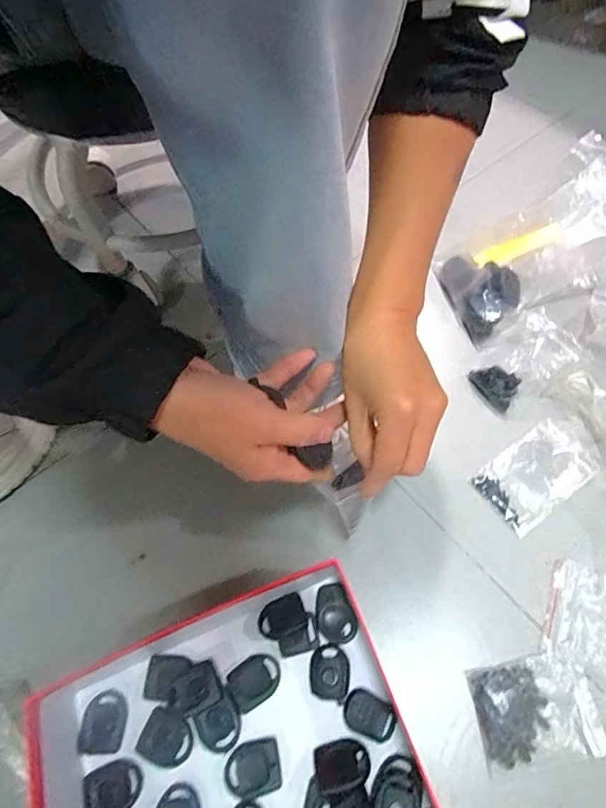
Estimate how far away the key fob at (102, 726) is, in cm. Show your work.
Edges: (110, 689), (96, 755)
True size ≈ 5.1 cm
Apparent size = sqrt((110 - 96)^2 + (755 - 689)^2) = 67 px
Focal length ≈ 450 px
Depth = focal length * true size / apparent size = 450 * 5.1 / 67 = 34.3 cm
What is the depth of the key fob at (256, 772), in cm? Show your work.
Edges: (253, 739), (253, 800)
True size ≈ 4.3 cm
Apparent size = 800 - 739 = 61 px
Depth = focal length * true size / apparent size = 450 * 4.3 / 61 = 31.7 cm
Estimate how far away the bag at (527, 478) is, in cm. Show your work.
Edges: (491, 507), (583, 430)
True size ≈ 11.3 cm
Apparent size = sqrt((583 - 491)^2 + (507 - 430)^2) = 120 px
Depth = focal length * true size / apparent size = 450 * 11.3 / 120 = 42.4 cm
